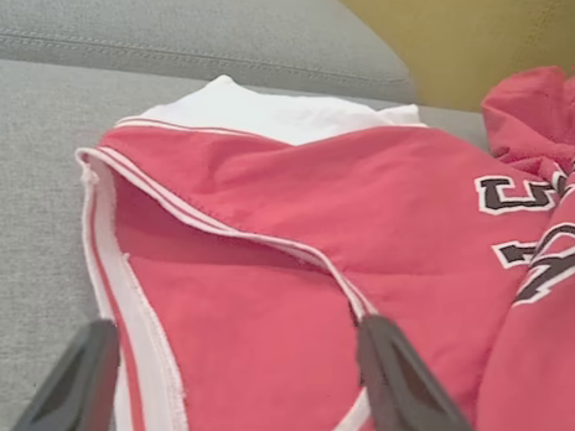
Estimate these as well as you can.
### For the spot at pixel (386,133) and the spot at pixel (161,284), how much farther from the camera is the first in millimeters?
around 76 mm

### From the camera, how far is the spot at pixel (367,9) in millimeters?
around 863 mm

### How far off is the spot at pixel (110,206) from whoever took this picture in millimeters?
around 211 mm

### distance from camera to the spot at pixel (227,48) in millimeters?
around 579 mm

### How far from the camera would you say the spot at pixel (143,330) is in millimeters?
around 177 mm

